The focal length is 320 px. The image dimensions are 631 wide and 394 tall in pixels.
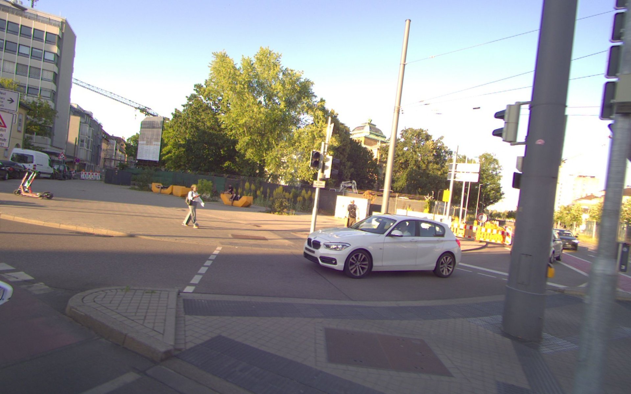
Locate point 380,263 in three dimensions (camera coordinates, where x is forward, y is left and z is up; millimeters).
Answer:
(7237, -1422, -1249)

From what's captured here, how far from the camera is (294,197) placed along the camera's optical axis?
3084 cm

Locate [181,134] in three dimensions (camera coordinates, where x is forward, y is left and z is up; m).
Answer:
(56.07, 23.45, 11.88)

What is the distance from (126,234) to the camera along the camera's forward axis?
926 cm

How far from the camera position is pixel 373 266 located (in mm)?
7102

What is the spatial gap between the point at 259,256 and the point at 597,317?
7.28 m

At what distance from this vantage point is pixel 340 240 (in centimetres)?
716

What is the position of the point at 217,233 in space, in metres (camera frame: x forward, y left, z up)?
(12.18, 3.73, -0.99)

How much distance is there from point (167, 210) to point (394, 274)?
15.1 metres

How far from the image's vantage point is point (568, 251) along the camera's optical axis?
24.3 meters

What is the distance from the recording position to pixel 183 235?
10538mm

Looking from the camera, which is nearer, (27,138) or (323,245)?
(323,245)

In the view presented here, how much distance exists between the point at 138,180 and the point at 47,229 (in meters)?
36.2

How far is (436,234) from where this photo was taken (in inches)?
344

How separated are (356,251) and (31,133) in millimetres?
67891

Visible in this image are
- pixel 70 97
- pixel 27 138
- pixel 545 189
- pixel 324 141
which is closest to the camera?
pixel 545 189

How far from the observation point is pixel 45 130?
52190mm

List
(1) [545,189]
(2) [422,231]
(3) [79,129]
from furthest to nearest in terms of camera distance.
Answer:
(3) [79,129]
(2) [422,231]
(1) [545,189]

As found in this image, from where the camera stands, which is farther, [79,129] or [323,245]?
[79,129]

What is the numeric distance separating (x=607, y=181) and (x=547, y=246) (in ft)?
8.61

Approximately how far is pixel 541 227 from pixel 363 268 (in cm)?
347

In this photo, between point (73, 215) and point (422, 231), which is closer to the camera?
point (422, 231)

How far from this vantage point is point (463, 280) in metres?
8.37
